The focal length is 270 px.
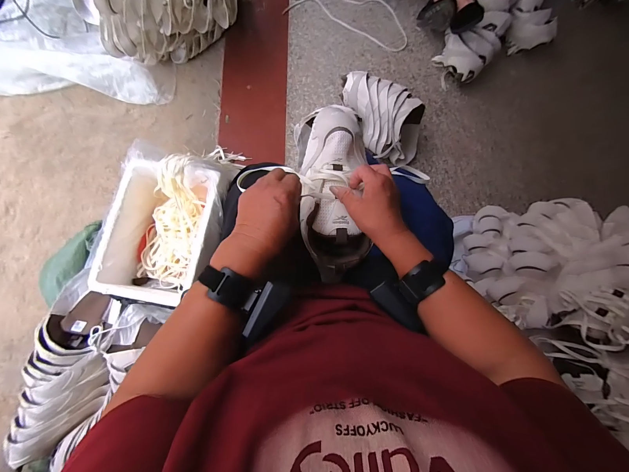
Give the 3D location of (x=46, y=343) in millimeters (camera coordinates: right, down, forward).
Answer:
(-646, 258, 652)

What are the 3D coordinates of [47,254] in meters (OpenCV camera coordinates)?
(-0.810, 0.056, 0.822)

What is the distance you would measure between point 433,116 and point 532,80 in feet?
1.569

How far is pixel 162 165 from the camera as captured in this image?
0.680 m

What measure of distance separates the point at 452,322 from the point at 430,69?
1.042 metres

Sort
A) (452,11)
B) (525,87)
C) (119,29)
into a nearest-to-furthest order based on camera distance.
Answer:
(119,29) < (452,11) < (525,87)

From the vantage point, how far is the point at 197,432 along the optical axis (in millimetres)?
186

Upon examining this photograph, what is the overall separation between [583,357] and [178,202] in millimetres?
982

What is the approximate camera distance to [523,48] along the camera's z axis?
1.026 meters

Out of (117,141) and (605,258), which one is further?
(117,141)

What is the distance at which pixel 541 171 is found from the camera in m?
0.979

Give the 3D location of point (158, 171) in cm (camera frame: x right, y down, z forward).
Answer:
(-39.2, -16.1, 68.1)

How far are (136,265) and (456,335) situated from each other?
2.568ft

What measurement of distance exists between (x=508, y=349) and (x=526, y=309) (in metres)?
0.477

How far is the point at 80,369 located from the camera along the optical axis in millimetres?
668

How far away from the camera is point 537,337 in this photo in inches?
25.12

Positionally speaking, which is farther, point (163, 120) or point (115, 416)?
point (163, 120)

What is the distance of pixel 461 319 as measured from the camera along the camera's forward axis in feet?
0.998

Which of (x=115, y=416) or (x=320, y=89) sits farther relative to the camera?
(x=320, y=89)

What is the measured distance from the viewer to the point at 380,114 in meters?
0.819

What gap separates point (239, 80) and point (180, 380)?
2.992ft

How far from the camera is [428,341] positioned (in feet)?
0.988

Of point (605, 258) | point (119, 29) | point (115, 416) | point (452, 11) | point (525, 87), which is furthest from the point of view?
point (525, 87)
